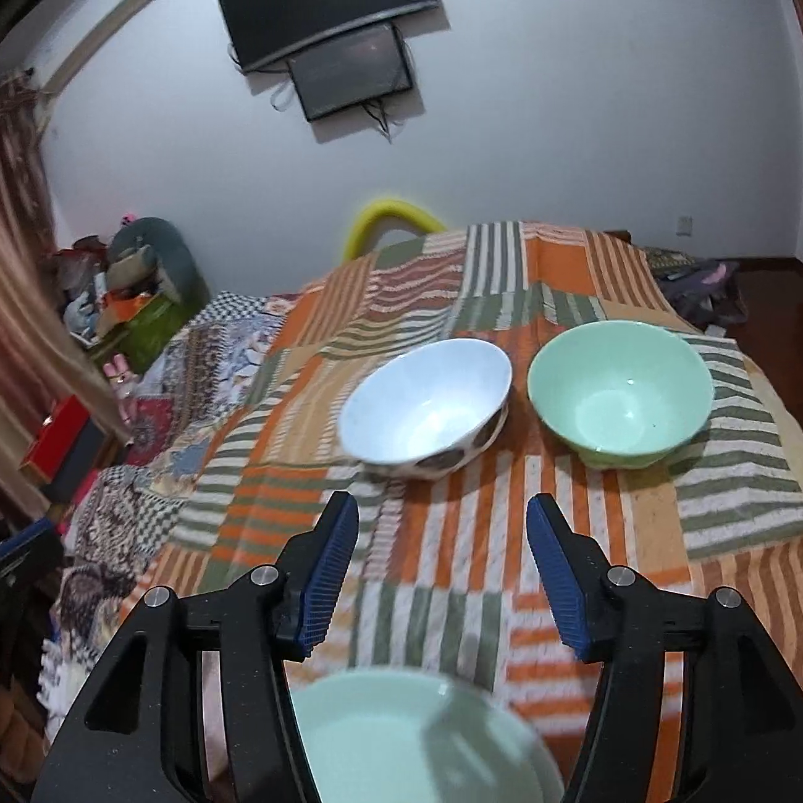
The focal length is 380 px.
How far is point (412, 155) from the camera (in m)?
1.178
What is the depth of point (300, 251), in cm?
143.6
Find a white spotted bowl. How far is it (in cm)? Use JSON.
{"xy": [426, 411], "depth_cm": 34.8}
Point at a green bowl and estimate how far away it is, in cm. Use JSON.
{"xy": [621, 390], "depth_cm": 30.9}
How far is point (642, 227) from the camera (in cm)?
132.7
